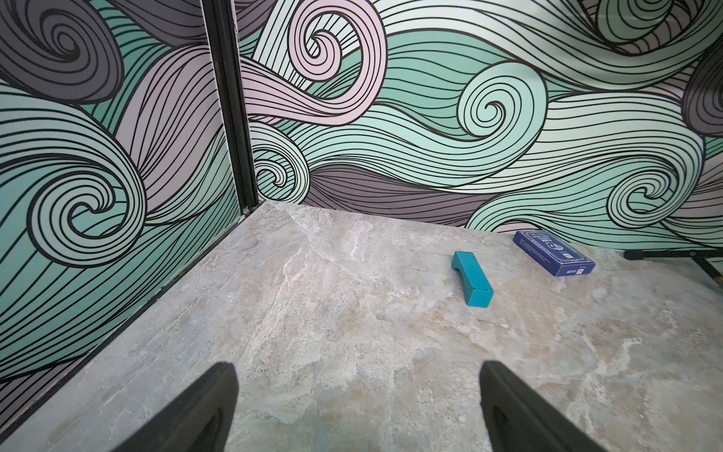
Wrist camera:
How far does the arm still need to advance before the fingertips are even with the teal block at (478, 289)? Around 17.1 centimeters
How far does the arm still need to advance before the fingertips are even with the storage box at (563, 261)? Around 23.9 centimeters
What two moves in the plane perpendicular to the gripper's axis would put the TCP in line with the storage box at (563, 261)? 29.3 centimeters right, 11.0 centimeters down
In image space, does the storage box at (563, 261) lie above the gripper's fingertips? Yes
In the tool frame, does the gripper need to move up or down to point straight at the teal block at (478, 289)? Down
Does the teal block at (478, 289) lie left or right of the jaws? Right
